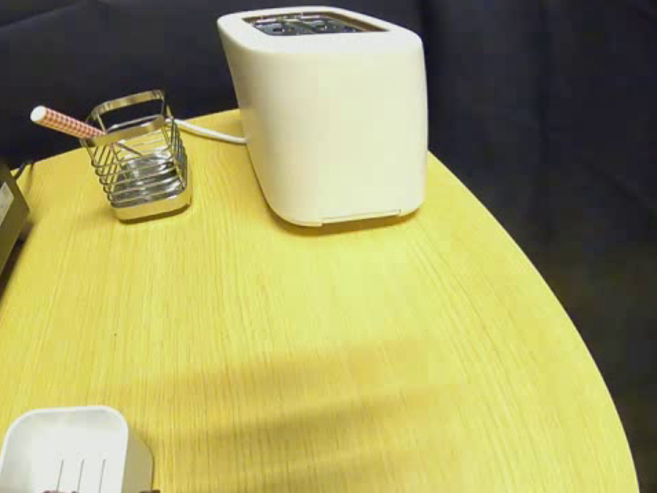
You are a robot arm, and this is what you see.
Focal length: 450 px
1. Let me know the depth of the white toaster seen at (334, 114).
287 mm
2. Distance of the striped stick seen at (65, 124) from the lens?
296 mm
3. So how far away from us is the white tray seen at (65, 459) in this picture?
180 mm
